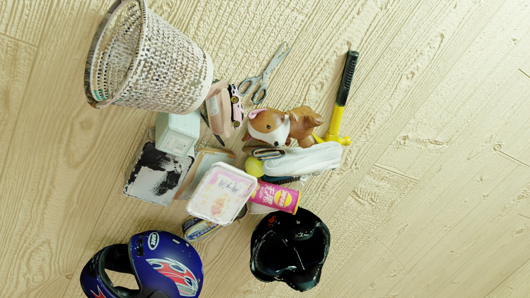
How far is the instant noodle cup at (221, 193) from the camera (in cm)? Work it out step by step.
Edges: (237, 168), (204, 219)
Real size parallel to the image plane ≈ 16.3 cm
Size in the image = √((237 - 204)² + (219 - 168)²) = 61 px
Focal length ≈ 380 px
Distance from the camera = focal length · real size / size in the image = 380 · 16.3 / 61 = 101.5 cm
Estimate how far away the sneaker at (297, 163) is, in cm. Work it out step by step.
Edges: (262, 169), (341, 157)
Real size parallel to the image plane ≈ 22.6 cm
Size in the image = √((341 - 262)² + (169 - 157)²) = 80 px
Distance from the camera = focal length · real size / size in the image = 380 · 22.6 / 80 = 107.3 cm
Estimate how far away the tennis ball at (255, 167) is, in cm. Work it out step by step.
Edges: (254, 157), (254, 176)
Real size parallel to the image plane ≈ 5.4 cm
Size in the image = 176 - 157 = 19 px
Distance from the camera = focal length · real size / size in the image = 380 · 5.4 / 19 = 108.0 cm
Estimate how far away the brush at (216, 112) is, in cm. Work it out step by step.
Edges: (218, 81), (226, 138)
Real size parallel to the image plane ≈ 14.0 cm
Size in the image = √((226 - 218)² + (138 - 81)²) = 58 px
Distance from the camera = focal length · real size / size in the image = 380 · 14.0 / 58 = 91.7 cm
